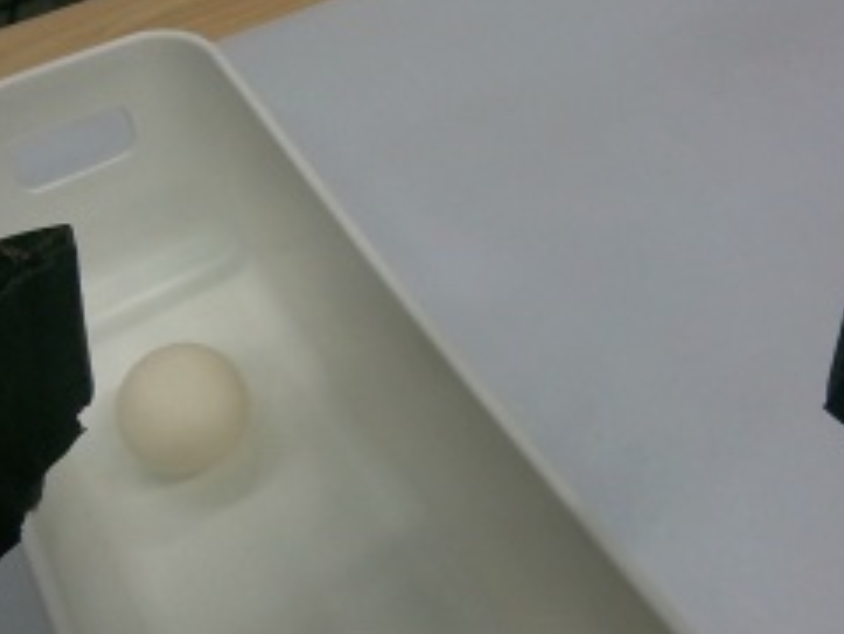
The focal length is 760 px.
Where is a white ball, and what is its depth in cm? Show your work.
Pixel: (183, 397)
Edges: (135, 454), (227, 362)
Span in pixels = sqrt((227 - 135)^2 + (454 - 362)^2) = 130 px
Real span ≈ 3.8 cm
Depth = focal length * real span / span in pixels = 760 * 3.8 / 130 = 22.2 cm
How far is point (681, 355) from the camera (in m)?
0.28
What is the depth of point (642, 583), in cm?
14.2
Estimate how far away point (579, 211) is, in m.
0.32
